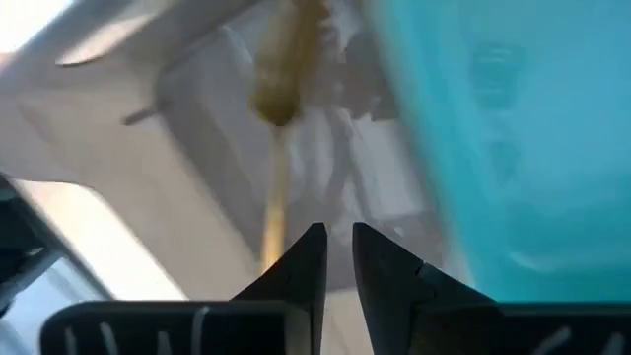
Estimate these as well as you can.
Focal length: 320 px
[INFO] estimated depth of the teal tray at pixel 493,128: 0.145 metres
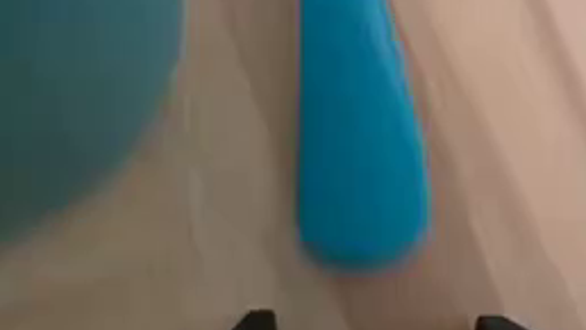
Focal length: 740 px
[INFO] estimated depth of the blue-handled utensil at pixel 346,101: 0.109 metres
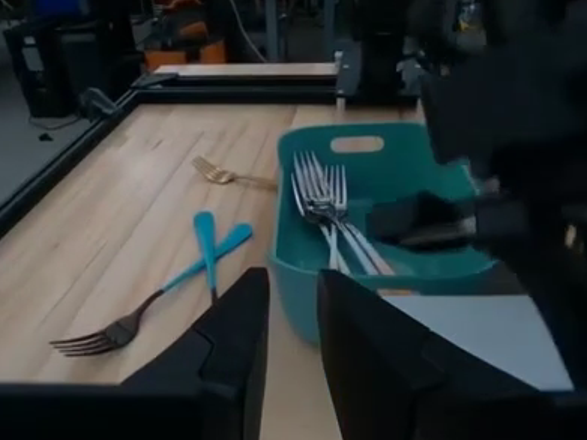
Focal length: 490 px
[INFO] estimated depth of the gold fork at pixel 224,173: 0.544 metres
